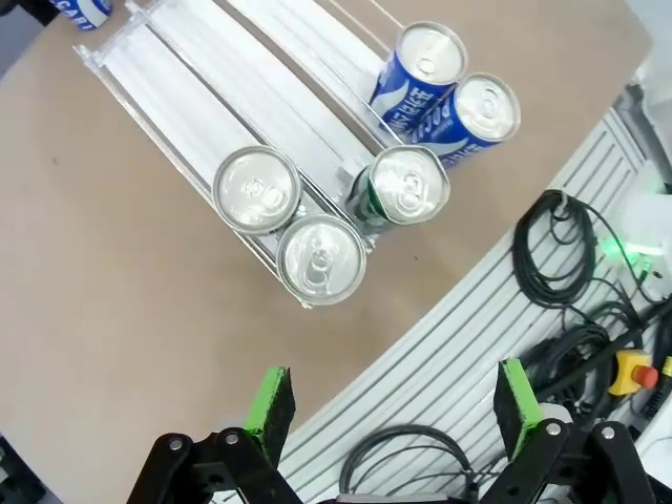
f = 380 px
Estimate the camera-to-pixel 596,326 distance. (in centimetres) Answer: 54.2
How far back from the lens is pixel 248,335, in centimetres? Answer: 37.3
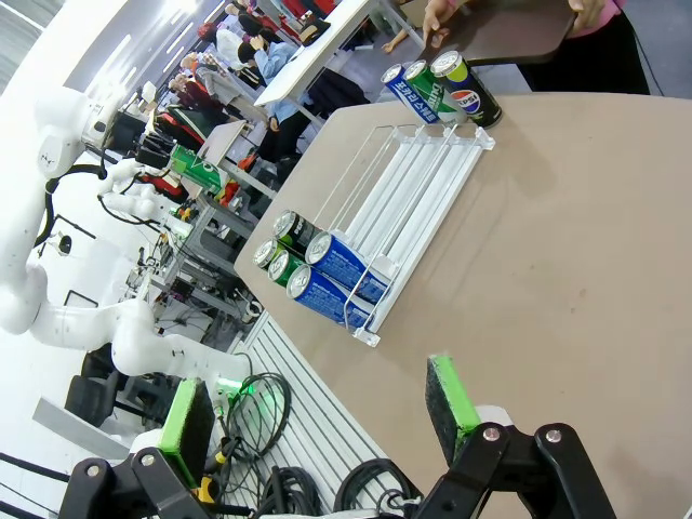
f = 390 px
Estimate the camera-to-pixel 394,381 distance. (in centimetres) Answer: 53.5
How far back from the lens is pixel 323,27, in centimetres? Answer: 173.8
